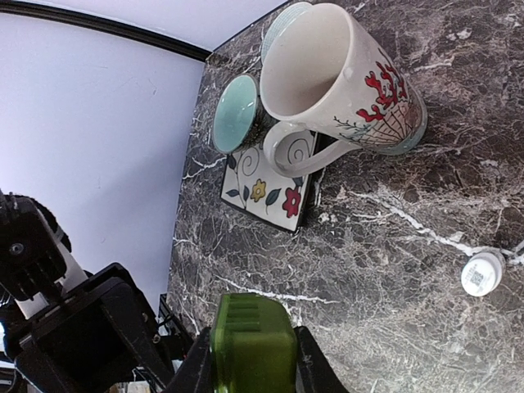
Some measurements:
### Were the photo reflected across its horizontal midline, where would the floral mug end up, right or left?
Right.

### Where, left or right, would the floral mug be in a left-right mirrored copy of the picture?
Left.

